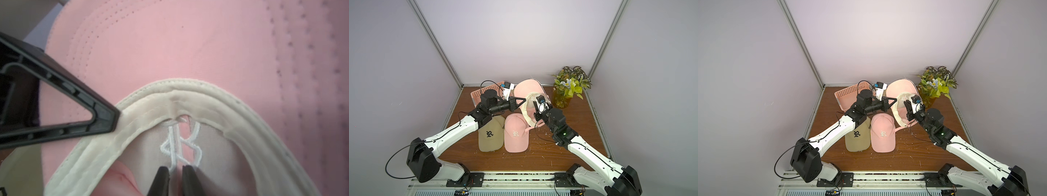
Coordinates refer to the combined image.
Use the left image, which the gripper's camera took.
whats the distance gripper tips -> the embroidered logo at (180, 142)
A rough figure will do.
0.02 metres.
